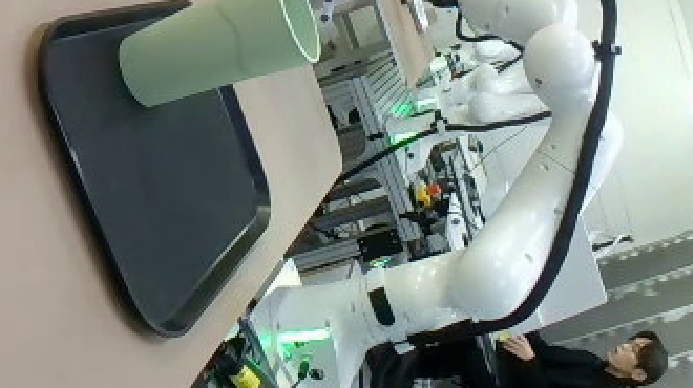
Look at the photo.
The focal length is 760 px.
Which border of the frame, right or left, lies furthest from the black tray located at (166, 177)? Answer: right
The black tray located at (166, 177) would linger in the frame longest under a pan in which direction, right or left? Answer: left
